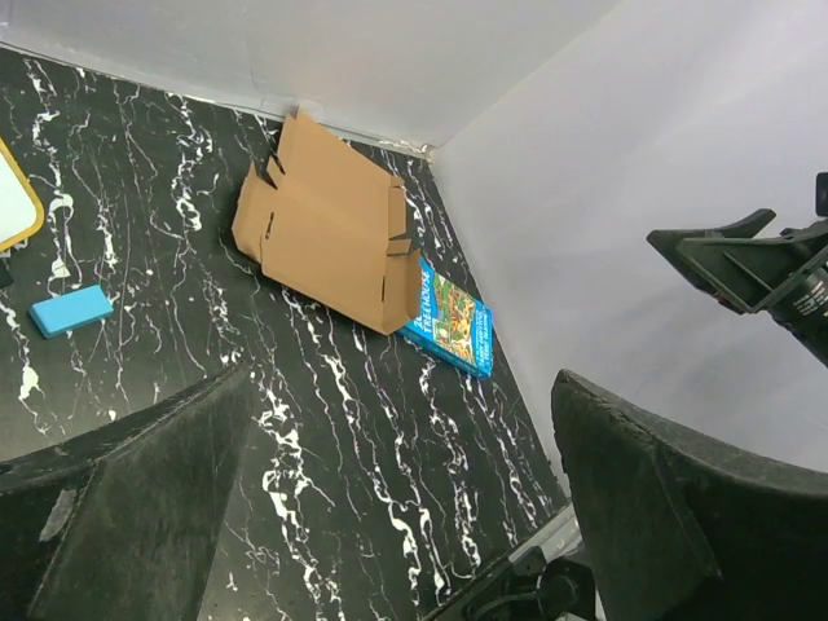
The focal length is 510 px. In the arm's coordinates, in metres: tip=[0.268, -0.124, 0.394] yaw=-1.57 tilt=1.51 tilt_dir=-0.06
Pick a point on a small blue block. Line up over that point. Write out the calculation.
Small blue block: pixel (82, 307)
Going straight down, the gripper lands at: (49, 548)
Gap right in the image ~ -0.049 m, after correcting for the viewing angle (in raw pixels, the point is right of the landing spot)
Gap up in the image ~ 0.190 m
Image right, in the arm's axes = (cos(yaw), sin(yaw)) = (cos(-1.57), sin(-1.57)) = (0.001, -1.000)
Image up, in the arm's axes = (-sin(yaw), cos(yaw)) = (1.000, 0.001)
Move = gap right * image right + gap up * image up = -0.049 * (0.001, -1.000) + 0.190 * (1.000, 0.001) = (0.190, 0.049) m
Target = tip + move = (0.268, -0.124) + (0.190, 0.049) = (0.458, -0.075) m
Distance to move = sqrt(0.190**2 + 0.049**2) = 0.196 m
Already lined up (within 0.02 m)? 0.196 >= 0.02, so no
